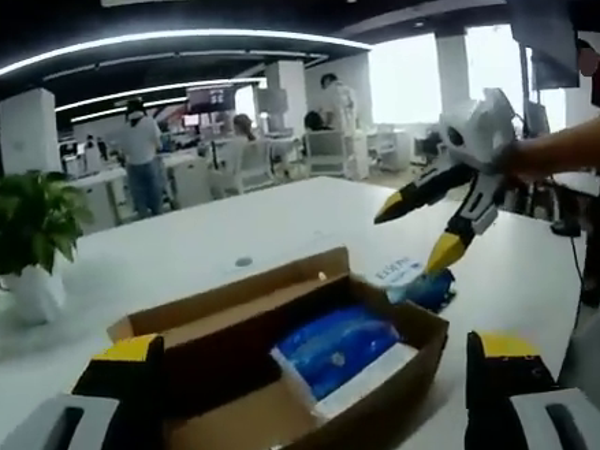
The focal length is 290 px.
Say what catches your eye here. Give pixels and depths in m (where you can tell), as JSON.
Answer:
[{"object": "blue soft pack", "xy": [335, 346], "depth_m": 0.285}, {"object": "potted plant", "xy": [17, 230]}, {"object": "brown shoe box", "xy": [324, 442], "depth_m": 0.179}]

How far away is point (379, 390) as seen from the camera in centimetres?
19.8

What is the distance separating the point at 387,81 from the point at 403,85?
0.406 m

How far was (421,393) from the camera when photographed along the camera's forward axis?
10.38 inches

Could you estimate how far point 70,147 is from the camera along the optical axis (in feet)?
16.411

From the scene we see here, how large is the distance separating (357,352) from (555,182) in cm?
85.1

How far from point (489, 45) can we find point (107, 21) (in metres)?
5.816

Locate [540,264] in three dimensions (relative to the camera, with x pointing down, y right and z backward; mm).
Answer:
(89, 495, -443)

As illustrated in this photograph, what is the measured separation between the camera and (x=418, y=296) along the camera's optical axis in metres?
0.377

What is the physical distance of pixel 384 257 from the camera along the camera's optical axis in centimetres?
57.9

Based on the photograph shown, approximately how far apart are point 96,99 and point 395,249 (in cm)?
679.6

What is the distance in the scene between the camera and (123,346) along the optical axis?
84mm

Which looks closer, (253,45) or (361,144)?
(361,144)

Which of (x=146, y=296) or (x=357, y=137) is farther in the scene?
(x=357, y=137)

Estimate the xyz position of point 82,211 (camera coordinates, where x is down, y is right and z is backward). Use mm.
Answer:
(-24, -467, -494)

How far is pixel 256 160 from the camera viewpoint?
10.112 feet

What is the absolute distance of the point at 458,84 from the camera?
4.089 metres

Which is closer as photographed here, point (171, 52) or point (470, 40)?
point (470, 40)
